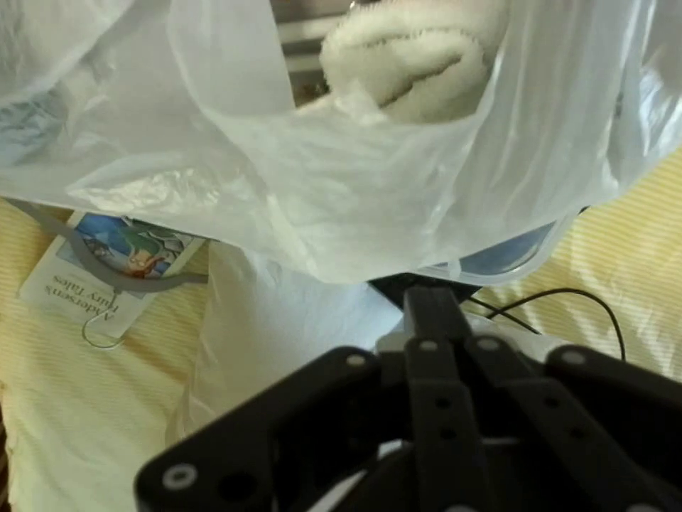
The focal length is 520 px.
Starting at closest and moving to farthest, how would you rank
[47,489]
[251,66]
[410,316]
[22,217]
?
[410,316] → [251,66] → [22,217] → [47,489]

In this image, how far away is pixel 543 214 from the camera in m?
0.223

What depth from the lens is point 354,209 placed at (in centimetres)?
20.3

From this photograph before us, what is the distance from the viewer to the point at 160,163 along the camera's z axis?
24.3 centimetres

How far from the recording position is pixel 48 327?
628mm

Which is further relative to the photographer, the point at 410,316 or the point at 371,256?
the point at 371,256

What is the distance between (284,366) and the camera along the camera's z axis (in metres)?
0.543

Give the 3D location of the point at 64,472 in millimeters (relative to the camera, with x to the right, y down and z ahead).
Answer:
(-421, 330, 790)

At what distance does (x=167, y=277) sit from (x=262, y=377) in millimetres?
167

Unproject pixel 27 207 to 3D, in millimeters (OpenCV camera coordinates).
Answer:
(-332, -52, 551)

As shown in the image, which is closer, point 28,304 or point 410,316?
point 410,316

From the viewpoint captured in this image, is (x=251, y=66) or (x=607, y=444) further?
(x=251, y=66)

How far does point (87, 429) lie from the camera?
732 mm

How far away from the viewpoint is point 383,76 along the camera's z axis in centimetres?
21.4

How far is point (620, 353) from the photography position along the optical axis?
68.9 cm

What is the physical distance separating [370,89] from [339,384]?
14.4 cm

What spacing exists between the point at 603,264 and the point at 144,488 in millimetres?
633

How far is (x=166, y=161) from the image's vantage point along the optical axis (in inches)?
9.59

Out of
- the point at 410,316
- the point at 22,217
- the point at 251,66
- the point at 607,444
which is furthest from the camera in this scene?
the point at 22,217

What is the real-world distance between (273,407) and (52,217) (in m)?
0.547

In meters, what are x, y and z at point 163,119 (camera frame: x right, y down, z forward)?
(-0.080, -0.061, 0.234)

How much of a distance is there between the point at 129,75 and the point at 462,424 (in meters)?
0.200

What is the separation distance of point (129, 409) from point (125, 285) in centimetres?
21.1
